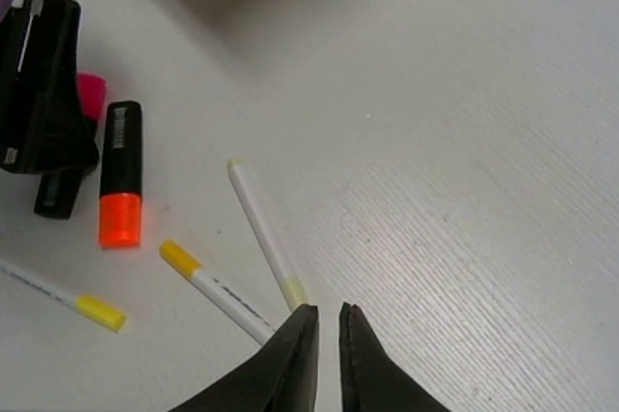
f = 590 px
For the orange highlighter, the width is 0.026 m.
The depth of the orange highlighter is 0.391 m.
